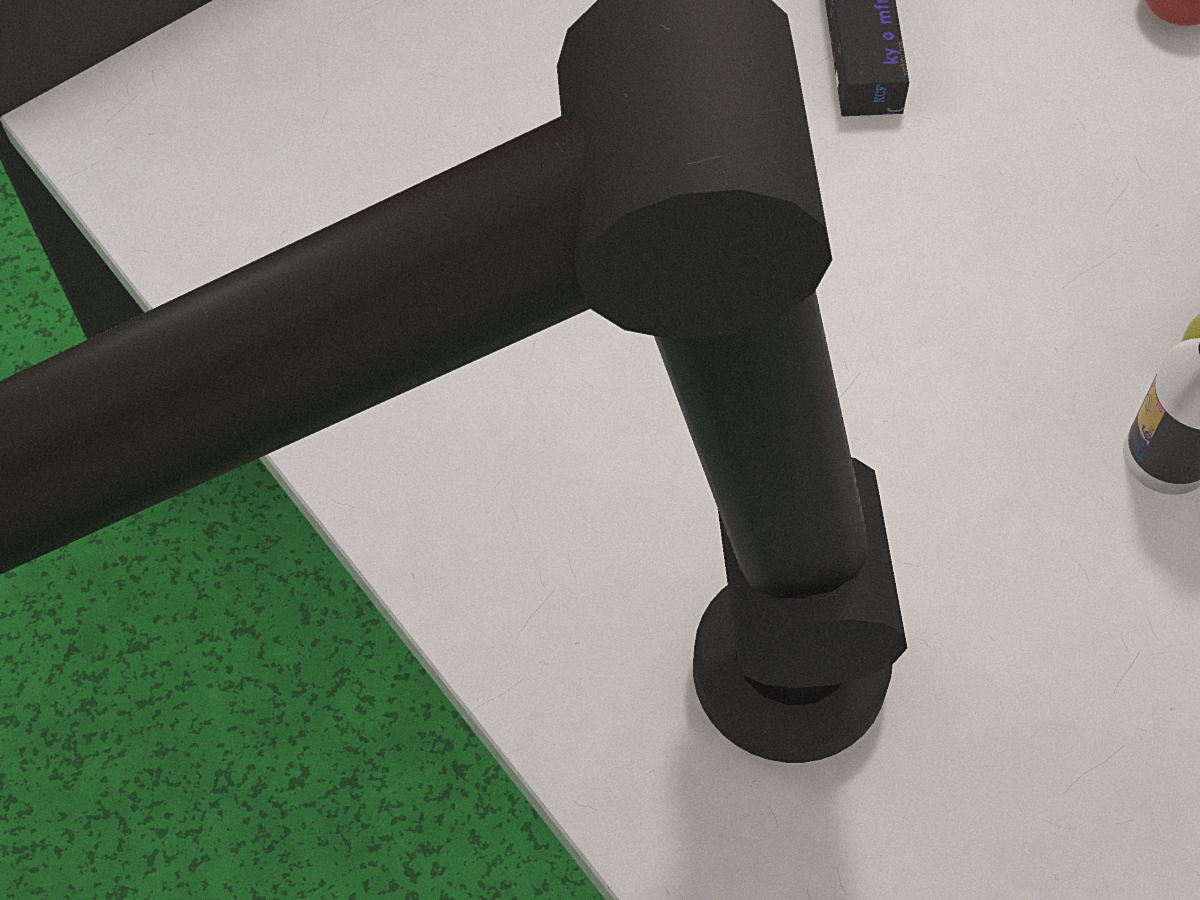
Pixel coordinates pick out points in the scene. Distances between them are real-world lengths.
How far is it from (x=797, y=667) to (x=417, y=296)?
419 mm

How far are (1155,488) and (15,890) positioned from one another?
111.5 centimetres

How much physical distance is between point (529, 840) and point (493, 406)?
2.014 ft

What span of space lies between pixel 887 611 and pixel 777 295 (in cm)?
33.6

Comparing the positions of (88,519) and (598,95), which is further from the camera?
(88,519)

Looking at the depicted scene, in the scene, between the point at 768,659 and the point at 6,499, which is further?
the point at 768,659

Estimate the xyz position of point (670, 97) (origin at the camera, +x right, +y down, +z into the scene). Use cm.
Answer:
(2.5, -12.5, 63.9)

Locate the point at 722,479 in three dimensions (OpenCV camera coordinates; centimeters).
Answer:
(5.8, 1.4, 85.7)

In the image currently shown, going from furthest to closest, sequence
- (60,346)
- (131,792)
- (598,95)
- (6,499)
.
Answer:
(60,346) → (131,792) → (6,499) → (598,95)

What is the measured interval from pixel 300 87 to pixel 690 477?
45.2cm

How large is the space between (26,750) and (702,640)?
35.98 inches

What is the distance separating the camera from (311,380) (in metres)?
0.683

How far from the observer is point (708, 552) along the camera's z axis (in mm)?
1188

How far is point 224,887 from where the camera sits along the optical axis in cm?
169.2

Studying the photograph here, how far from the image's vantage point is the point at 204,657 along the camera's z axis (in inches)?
71.15

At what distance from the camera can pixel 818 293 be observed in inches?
50.69

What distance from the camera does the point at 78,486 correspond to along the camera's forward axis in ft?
2.299

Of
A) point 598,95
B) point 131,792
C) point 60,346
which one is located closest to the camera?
point 598,95

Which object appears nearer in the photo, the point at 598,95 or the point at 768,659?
the point at 598,95

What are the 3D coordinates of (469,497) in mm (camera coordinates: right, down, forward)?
(-88, 32, 1211)

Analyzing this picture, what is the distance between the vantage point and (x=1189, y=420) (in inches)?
44.30

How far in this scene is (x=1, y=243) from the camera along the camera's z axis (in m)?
2.063

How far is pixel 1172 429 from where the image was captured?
1.143 metres
